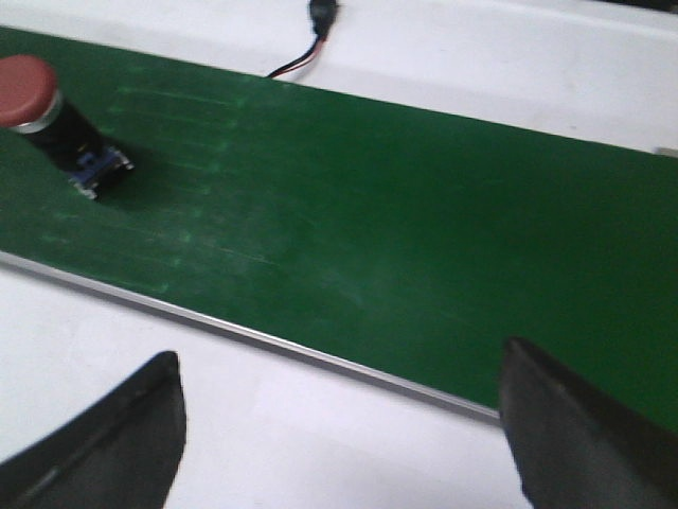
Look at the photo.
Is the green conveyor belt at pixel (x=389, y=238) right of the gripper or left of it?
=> Easy: right.
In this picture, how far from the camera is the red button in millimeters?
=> About 228 mm.
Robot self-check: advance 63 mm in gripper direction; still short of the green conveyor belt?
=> yes
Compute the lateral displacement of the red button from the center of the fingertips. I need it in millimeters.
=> 136 mm to the left to line up with the red button.
